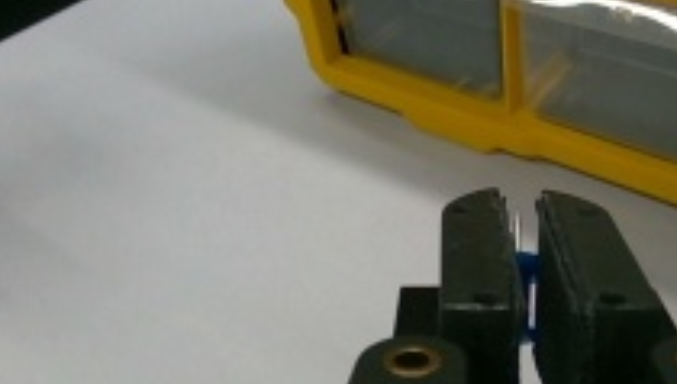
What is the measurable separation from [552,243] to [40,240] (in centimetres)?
35.1

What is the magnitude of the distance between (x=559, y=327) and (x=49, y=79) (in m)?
0.50

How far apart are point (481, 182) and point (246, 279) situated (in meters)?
0.13

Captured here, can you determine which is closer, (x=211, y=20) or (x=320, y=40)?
(x=320, y=40)

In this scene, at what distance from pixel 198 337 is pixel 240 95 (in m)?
0.19

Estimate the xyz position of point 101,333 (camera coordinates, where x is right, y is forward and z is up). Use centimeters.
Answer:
(-10.4, 33.4, -6.4)

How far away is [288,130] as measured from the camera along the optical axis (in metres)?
0.42

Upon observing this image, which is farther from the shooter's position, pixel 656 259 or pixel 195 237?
pixel 195 237

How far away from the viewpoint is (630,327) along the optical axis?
0.07m

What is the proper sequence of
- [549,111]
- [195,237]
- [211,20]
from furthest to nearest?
1. [211,20]
2. [195,237]
3. [549,111]

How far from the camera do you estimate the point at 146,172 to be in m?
0.42

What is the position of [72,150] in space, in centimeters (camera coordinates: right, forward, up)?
(-15.6, 45.2, 2.5)

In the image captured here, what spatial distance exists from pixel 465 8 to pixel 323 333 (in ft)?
0.55

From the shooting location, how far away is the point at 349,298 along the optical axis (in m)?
0.32

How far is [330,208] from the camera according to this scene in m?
0.37

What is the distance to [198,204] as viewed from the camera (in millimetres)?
389

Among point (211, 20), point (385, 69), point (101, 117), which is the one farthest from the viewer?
point (211, 20)

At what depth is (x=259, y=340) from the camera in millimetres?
312

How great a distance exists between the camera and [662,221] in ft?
1.02

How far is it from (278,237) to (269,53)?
0.599ft

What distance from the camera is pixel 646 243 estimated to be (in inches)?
11.90

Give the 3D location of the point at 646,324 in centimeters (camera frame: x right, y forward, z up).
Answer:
(3.4, 7.3, -1.5)

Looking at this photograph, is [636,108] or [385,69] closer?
[636,108]
